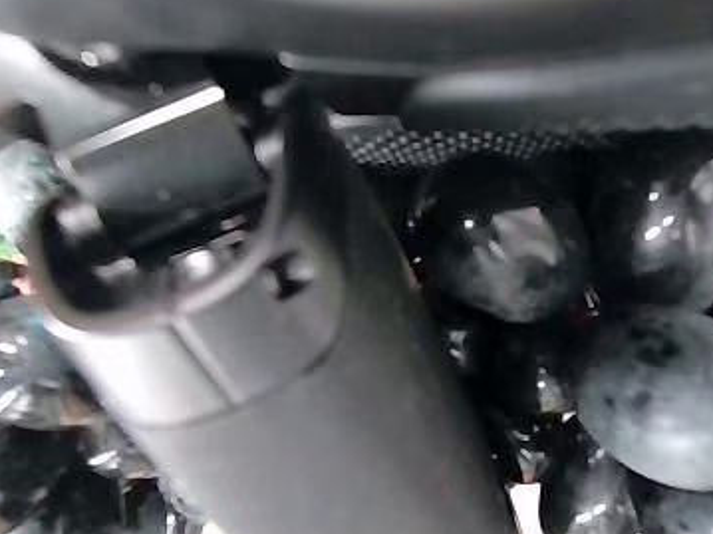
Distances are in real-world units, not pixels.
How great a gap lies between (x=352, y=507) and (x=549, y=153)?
0.053 metres

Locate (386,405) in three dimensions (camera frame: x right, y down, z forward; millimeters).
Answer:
(3, 16, 70)

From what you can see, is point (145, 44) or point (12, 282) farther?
point (12, 282)

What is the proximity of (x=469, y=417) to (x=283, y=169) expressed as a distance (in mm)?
45

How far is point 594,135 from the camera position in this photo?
0.253ft

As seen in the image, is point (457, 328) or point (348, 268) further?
point (457, 328)

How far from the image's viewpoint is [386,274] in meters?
0.069

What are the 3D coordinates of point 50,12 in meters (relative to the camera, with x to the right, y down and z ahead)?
(-0.023, -0.019, 0.054)

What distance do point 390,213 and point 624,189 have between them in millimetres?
31

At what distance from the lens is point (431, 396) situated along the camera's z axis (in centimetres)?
7.6

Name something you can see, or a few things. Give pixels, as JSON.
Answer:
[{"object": "glossy grapes", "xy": [682, 388]}]

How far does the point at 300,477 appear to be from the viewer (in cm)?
6.7

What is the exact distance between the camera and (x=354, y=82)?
6.0 cm

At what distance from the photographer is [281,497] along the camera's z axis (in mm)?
68

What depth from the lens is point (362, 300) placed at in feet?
0.212

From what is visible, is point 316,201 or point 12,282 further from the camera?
point 12,282

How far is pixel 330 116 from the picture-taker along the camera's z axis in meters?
0.072
